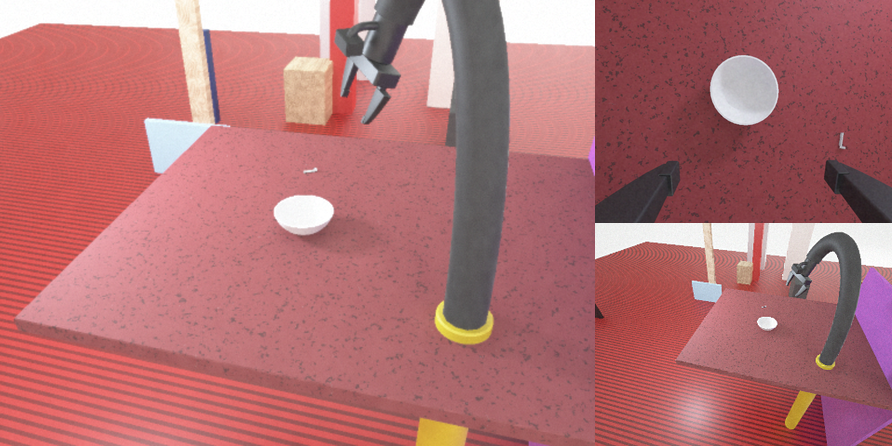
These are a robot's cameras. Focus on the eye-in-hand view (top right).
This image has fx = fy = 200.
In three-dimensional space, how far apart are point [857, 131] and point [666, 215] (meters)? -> 0.421
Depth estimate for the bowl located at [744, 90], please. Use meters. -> 0.391
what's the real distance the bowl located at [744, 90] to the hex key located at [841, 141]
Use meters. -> 0.236
